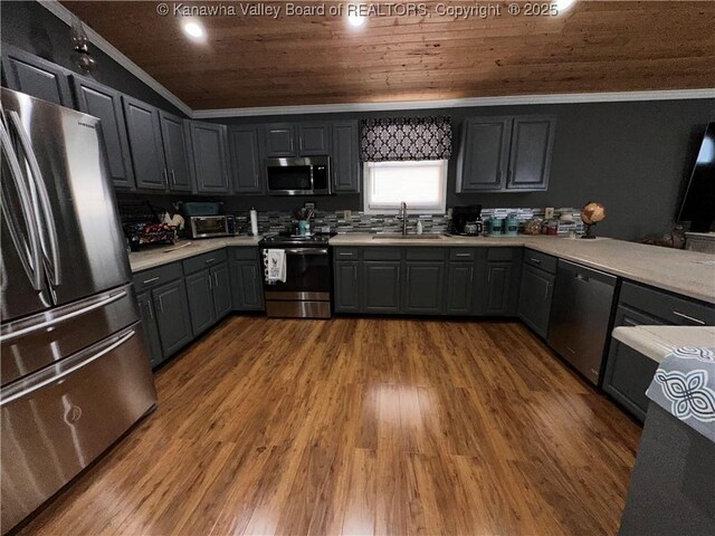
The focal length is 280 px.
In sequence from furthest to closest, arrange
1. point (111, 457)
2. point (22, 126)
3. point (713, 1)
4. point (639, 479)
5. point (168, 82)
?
point (168, 82), point (713, 1), point (111, 457), point (22, 126), point (639, 479)

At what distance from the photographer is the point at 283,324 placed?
314 cm

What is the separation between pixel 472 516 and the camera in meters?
1.20

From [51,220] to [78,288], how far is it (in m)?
0.33

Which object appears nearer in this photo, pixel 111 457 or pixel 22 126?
pixel 22 126

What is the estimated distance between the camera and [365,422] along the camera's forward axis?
171cm

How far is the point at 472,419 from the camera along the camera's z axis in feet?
5.67

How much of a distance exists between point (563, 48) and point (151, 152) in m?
3.82

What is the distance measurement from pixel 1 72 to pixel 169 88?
191 centimetres

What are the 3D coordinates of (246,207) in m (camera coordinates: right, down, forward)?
(-1.50, -0.82, 3.77)

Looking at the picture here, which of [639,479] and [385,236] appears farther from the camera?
[385,236]

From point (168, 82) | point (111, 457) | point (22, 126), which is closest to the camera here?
point (22, 126)

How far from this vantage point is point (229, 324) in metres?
3.15

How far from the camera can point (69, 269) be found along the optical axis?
1303 mm

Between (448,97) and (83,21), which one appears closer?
(83,21)

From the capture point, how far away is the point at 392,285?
3.13m

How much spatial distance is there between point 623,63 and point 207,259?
4.45 metres

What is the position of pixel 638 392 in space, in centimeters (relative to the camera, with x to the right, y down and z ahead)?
(162, 72, 161)

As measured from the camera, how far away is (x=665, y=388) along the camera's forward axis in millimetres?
658

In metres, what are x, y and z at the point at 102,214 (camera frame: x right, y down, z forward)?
(-1.32, -0.27, 1.44)

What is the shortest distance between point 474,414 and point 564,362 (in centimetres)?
115

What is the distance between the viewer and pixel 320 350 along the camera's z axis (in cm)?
257

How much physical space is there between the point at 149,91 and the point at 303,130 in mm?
1654
